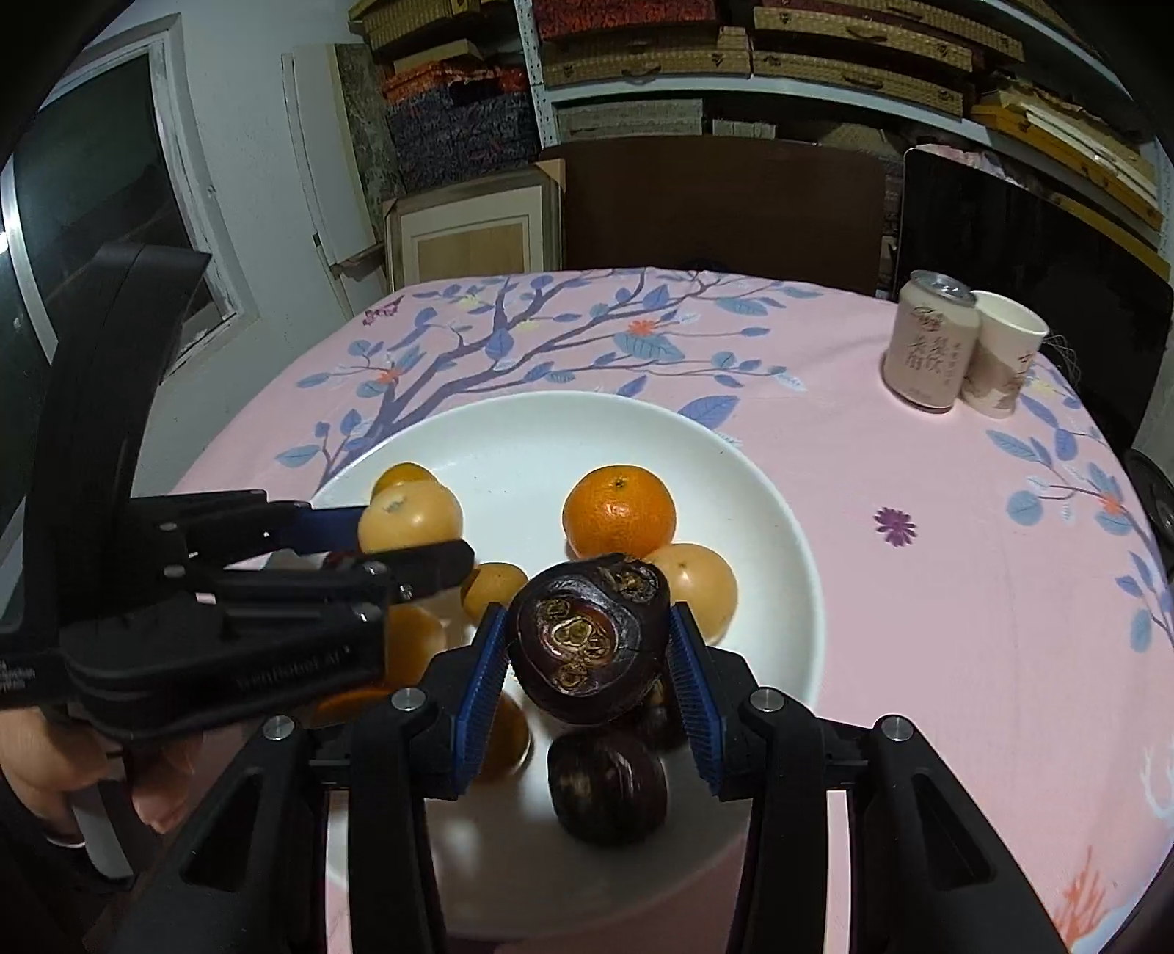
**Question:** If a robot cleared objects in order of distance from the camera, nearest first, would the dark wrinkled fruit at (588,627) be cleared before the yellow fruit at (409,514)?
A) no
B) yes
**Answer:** B

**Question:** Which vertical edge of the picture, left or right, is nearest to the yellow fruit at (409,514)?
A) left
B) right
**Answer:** A

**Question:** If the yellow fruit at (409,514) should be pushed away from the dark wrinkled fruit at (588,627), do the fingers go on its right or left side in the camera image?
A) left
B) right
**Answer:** B

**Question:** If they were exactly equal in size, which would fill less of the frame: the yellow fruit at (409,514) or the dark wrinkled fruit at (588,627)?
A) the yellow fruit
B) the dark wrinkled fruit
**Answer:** A

